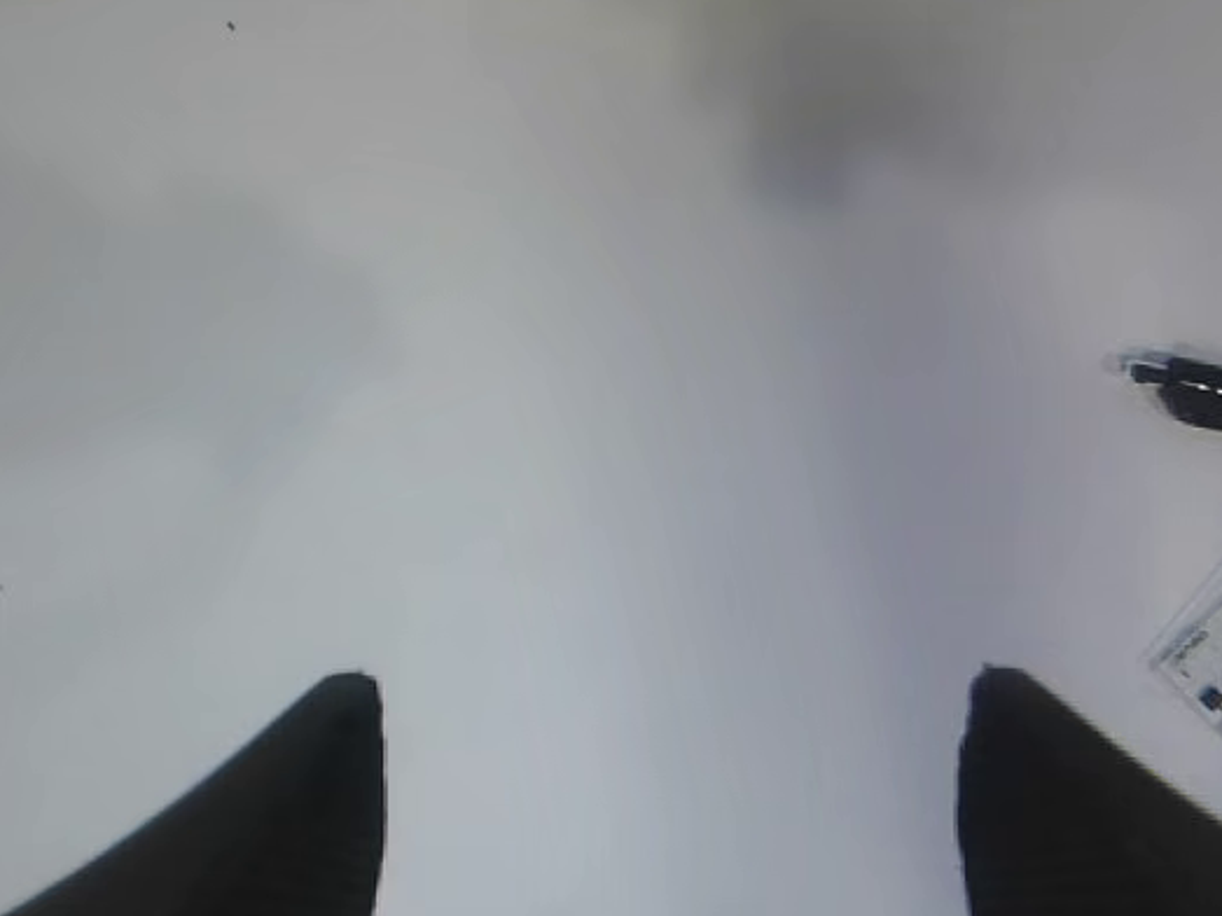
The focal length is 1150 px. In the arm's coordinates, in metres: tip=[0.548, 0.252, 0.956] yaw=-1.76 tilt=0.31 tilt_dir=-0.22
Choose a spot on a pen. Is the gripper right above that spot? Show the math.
Pen: at (1206, 396)
Going straight down, the gripper lands at: (656, 531)
Error right in the image ≈ 0.141 m
Error up in the image ≈ 0.036 m
Image right, in the arm's axes = (cos(yaw), sin(yaw)) = (cos(-1.76), sin(-1.76)) = (-0.188, -0.982)
Image up, in the arm's axes = (-sin(yaw), cos(yaw)) = (0.982, -0.188)
Move = error right × image right + error up × image up = 0.141 × (-0.188, -0.982) + 0.036 × (0.982, -0.188) = (0.009, -0.145) m
New position = tip + move = (0.548, 0.252) + (0.009, -0.145) = (0.557, 0.107) m
Distance to move = √(0.009² + (-0.145)²) = 0.145 m
Lined up (within 0.02 m)? 0.145 ≥ 0.02, so no
